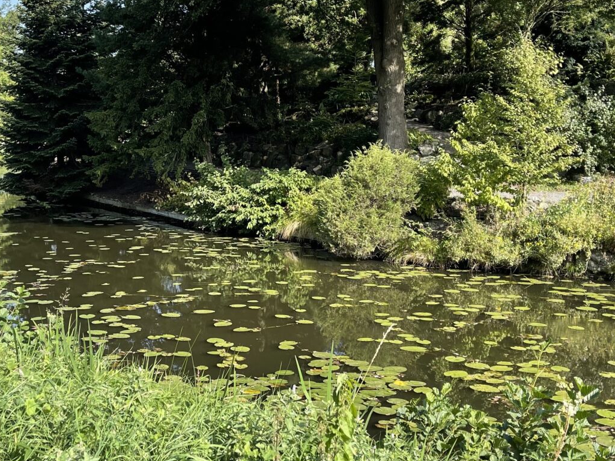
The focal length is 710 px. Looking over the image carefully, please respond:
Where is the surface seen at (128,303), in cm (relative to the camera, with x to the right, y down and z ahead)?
(-226, 91, 888)

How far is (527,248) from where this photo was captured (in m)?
11.5

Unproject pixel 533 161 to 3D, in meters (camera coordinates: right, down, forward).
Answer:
(3.70, -1.16, 12.07)

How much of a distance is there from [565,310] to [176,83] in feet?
40.5

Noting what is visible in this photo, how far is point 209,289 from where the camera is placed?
9982 mm

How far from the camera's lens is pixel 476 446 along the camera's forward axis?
3.54 meters

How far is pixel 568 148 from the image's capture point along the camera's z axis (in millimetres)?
12358

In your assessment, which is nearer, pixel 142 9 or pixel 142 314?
pixel 142 314

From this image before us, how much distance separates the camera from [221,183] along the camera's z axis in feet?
51.9

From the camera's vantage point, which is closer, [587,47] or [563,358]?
[563,358]

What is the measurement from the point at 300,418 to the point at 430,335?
196 inches

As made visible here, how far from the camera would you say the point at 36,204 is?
21770 mm

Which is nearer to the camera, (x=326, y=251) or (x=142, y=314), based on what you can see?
(x=142, y=314)

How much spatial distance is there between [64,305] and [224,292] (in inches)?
87.5

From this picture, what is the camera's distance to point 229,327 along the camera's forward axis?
7994mm

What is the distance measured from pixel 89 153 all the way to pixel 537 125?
15.2 metres

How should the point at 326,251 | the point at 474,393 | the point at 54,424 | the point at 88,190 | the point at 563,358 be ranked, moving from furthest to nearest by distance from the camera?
the point at 88,190, the point at 326,251, the point at 563,358, the point at 474,393, the point at 54,424

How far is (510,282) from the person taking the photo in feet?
36.6

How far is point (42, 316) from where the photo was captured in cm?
787

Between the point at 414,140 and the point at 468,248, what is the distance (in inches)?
215

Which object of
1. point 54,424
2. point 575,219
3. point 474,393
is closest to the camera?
point 54,424

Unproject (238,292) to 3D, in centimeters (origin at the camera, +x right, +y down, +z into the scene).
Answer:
(-97, 84, 983)

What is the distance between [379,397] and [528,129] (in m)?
7.40
